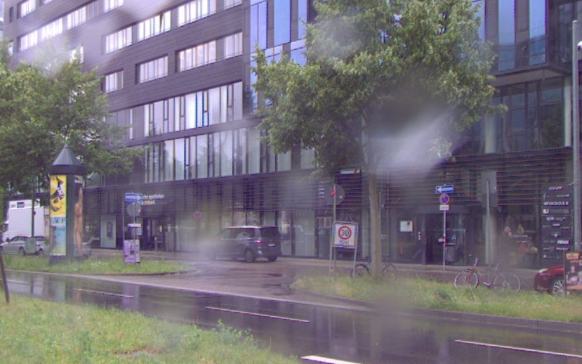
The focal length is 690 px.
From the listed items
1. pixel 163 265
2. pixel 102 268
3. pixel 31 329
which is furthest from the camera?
pixel 163 265

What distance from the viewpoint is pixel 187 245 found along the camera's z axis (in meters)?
48.9

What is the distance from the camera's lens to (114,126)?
34.6 m

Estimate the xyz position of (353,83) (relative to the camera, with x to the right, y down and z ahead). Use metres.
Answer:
(1.60, -2.47, 18.76)

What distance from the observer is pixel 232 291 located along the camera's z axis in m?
18.8

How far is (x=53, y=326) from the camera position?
942cm

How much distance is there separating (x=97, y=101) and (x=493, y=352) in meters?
24.6

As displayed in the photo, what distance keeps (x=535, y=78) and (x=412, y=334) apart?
19.7 metres

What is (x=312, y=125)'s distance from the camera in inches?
839

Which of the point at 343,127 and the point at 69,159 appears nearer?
the point at 343,127

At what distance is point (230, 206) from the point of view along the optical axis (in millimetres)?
45237

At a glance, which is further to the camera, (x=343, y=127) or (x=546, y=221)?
(x=546, y=221)

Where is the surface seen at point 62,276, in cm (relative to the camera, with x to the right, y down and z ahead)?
(-908, 360, 2652)

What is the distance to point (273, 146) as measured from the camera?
2072cm

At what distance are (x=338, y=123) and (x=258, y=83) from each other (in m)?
2.86

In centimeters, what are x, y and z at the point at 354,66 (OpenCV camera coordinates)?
(159, -289, 1856)

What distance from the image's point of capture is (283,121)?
1929 cm

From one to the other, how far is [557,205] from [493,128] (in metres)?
4.96

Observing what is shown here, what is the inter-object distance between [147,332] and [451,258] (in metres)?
26.7

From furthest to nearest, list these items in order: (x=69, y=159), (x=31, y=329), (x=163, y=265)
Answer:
(x=69, y=159) > (x=163, y=265) > (x=31, y=329)

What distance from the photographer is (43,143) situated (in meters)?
32.7

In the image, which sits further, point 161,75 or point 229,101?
point 161,75

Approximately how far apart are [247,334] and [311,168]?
49.4ft
